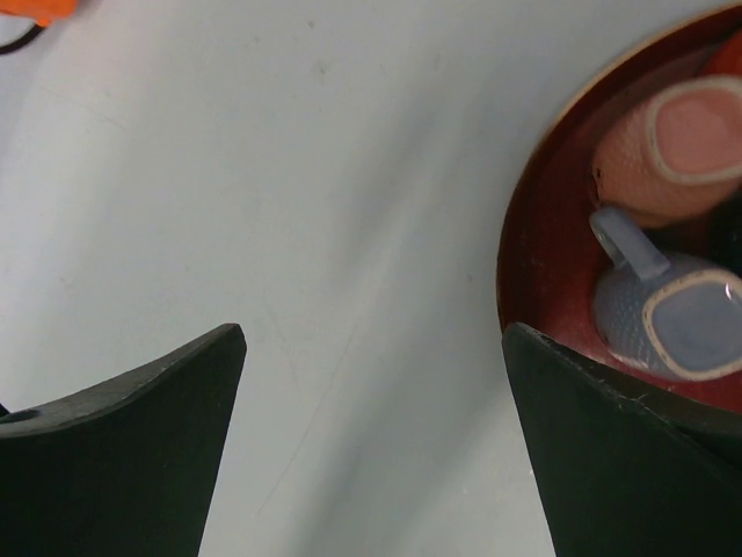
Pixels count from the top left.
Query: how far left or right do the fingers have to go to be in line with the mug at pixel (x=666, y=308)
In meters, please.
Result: right 0.123 meters
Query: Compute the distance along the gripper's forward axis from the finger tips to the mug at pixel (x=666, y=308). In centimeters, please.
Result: 2.9 centimeters
